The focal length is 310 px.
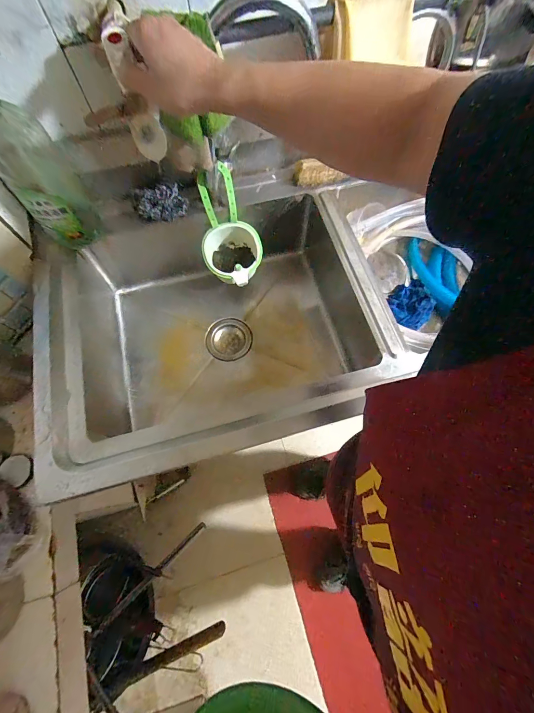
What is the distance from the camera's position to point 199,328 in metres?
0.767

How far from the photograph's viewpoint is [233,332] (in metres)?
0.771

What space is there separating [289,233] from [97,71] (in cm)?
44.0

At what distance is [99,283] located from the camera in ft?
2.403

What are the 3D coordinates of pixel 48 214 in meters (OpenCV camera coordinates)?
(-0.379, -0.245, 0.542)

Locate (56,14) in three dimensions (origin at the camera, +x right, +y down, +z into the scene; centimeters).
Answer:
(-29.2, -47.5, 43.4)

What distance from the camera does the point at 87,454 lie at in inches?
19.02

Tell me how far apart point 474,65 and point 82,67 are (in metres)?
0.754

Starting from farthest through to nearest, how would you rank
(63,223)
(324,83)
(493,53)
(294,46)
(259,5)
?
1. (493,53)
2. (63,223)
3. (294,46)
4. (259,5)
5. (324,83)

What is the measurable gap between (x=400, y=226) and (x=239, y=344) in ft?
1.696

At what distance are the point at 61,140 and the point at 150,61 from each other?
1.215 ft

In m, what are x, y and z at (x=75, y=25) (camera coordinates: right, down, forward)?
(-0.274, -0.473, 0.448)

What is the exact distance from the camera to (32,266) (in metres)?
0.615

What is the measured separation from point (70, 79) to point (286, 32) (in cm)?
34.8

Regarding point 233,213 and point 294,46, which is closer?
point 294,46

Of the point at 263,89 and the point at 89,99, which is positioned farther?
the point at 89,99

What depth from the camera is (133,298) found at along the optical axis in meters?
0.764

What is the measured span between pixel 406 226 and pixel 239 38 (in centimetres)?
55.7

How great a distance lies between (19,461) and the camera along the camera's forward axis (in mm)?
563

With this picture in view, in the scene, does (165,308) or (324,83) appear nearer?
(324,83)

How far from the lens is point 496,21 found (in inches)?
21.98

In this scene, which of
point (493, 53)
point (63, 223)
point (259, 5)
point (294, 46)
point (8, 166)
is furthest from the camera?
point (493, 53)

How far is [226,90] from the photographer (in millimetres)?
312
